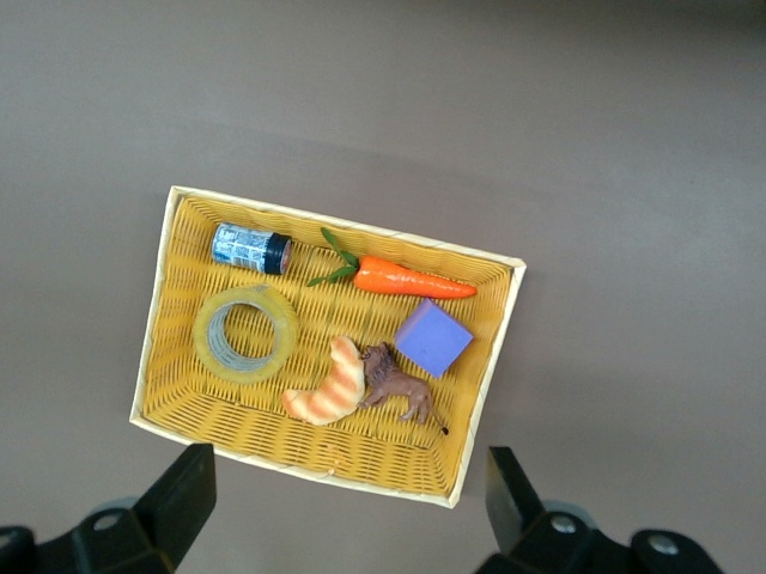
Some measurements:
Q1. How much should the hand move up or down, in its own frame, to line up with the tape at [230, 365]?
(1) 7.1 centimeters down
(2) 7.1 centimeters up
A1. (1)

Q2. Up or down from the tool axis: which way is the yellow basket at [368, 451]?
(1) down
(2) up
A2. (1)

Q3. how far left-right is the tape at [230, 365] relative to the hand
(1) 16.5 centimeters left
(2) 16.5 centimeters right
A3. (1)

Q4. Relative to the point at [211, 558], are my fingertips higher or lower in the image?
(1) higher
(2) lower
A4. (1)

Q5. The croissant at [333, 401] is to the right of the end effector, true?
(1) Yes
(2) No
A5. (2)

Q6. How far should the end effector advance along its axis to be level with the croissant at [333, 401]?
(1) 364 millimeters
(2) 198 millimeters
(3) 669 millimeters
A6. (1)

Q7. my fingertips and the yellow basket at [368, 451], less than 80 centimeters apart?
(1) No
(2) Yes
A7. (2)

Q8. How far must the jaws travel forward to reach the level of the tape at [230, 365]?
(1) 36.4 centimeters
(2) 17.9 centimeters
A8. (1)

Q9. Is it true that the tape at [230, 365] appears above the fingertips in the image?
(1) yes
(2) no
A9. (1)

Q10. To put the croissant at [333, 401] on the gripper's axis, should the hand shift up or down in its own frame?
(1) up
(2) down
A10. (2)

